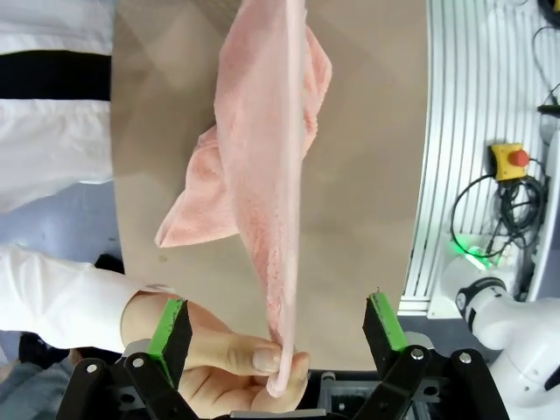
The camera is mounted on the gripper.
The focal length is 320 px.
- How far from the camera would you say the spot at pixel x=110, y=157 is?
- 0.58 m
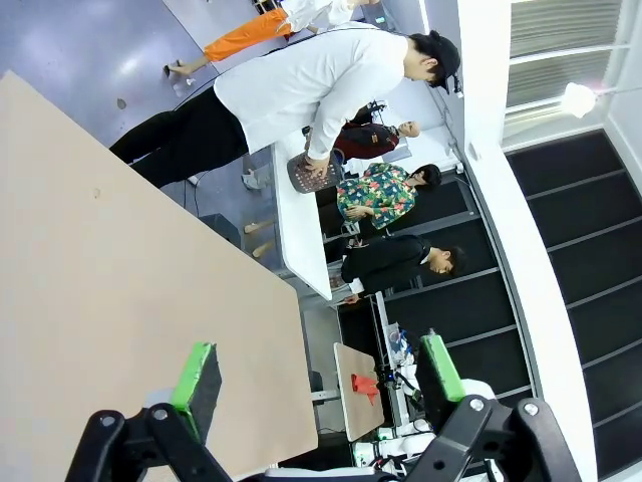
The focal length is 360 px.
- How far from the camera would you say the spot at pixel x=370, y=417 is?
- 2.40 m
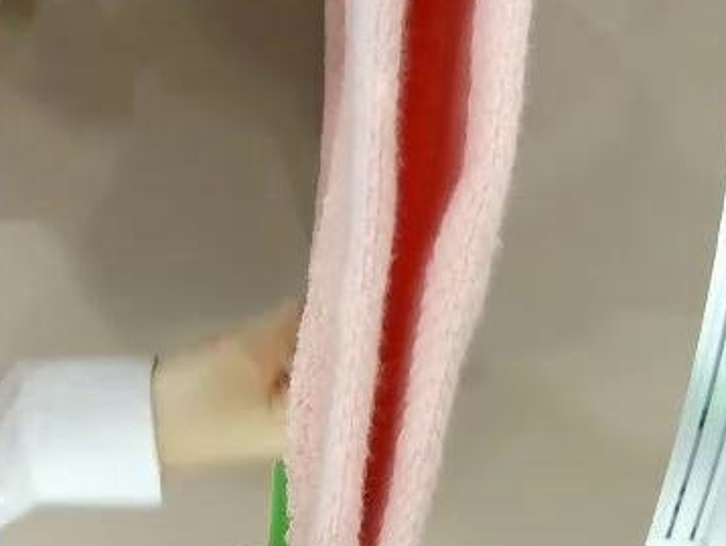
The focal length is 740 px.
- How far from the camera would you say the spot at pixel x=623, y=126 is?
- 0.52 m
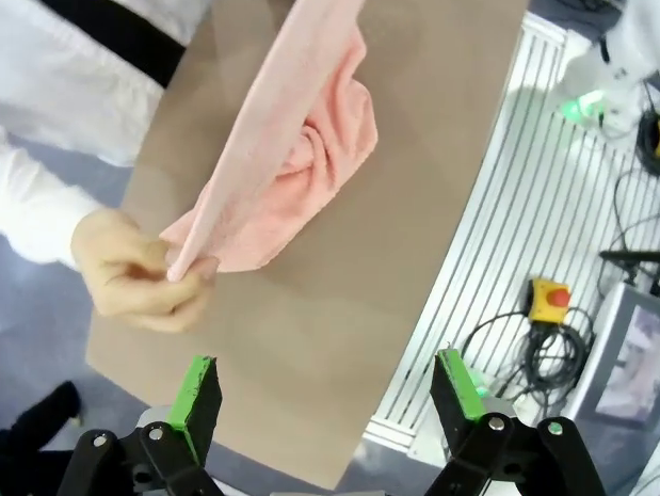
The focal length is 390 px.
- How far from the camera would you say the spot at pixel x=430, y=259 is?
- 0.63 m
